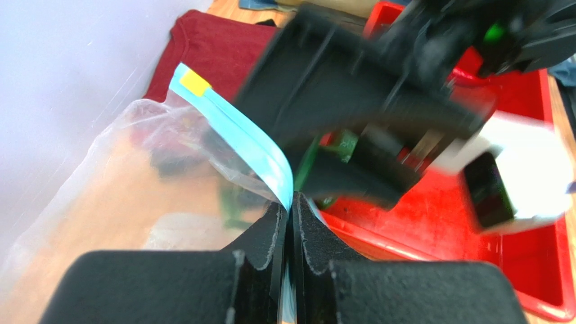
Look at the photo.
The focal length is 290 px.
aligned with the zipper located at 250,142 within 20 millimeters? No.
